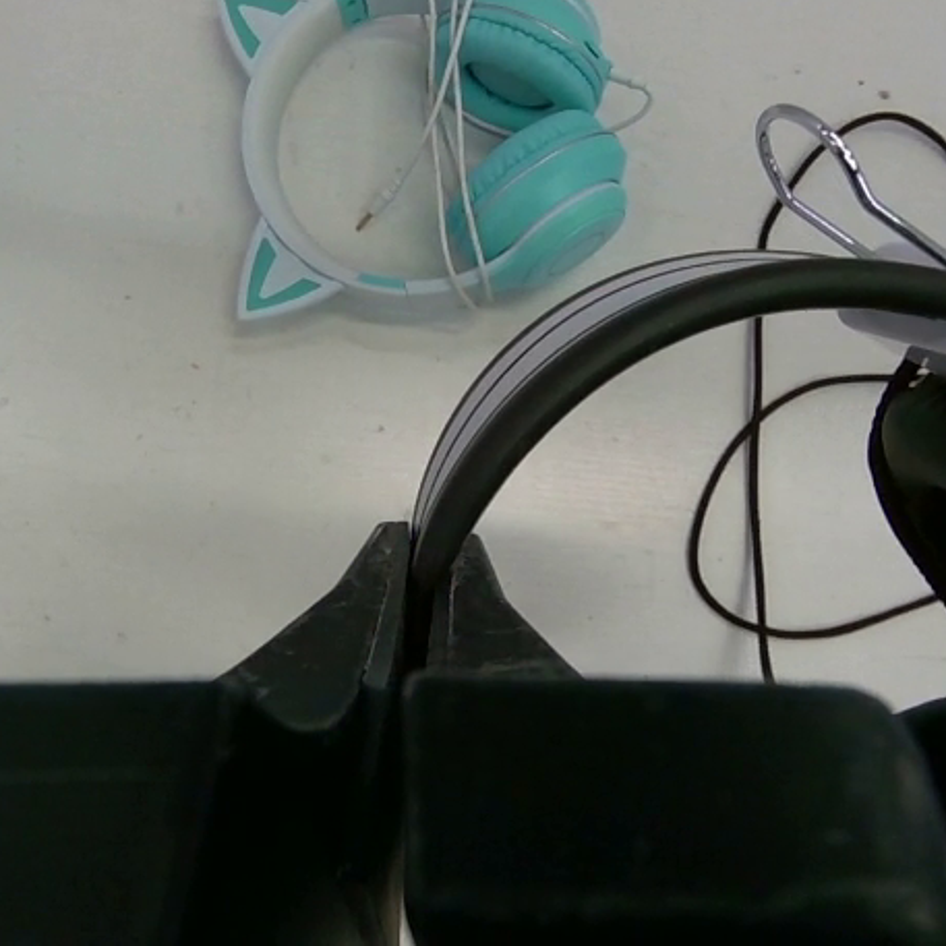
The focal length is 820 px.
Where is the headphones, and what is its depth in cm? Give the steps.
Pixel: (522, 65)
Edges: (244, 149), (599, 124)
Size in pixels = sqrt((599 - 244)**2 + (149 - 124)**2) = 356 px
True size ~ 16.8 cm
Distance from the camera = focal length * true size / size in pixels = 820 * 16.8 / 356 = 38.7 cm
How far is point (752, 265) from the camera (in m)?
0.115
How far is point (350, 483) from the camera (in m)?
0.400
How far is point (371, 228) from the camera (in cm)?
41.8
